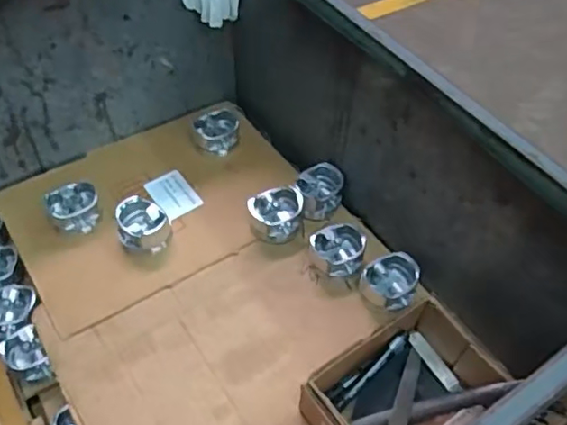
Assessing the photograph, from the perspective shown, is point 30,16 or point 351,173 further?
point 351,173

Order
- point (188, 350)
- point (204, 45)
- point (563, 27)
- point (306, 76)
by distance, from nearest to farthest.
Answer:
point (188, 350) → point (306, 76) → point (204, 45) → point (563, 27)

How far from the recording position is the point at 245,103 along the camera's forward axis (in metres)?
1.052

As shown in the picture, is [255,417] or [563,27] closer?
[255,417]

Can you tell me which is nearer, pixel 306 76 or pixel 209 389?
pixel 209 389

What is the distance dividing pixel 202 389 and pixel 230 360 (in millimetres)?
51

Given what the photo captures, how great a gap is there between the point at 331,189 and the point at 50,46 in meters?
0.450

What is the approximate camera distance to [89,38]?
0.839 metres

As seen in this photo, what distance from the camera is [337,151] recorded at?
34.51 inches

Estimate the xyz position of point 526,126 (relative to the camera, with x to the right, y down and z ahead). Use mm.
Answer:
(647, -229, 1557)

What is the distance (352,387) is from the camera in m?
0.714

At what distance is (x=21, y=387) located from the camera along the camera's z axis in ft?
2.481

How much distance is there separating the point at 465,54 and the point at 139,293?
152.8 centimetres

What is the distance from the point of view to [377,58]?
2.275 ft

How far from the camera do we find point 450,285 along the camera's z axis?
76.4cm

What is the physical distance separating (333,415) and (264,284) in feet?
0.811

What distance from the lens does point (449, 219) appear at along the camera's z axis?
2.332 ft

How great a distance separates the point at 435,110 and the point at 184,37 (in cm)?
45.2

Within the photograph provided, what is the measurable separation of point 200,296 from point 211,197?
0.186 meters

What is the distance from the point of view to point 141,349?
75.8cm

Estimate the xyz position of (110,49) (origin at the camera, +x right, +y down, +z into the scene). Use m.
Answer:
(-0.258, -0.242, 0.871)

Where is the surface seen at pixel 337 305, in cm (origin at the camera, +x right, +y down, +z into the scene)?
(7.6, 13.0, 81.8)

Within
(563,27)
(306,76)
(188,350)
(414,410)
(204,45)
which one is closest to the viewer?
(414,410)
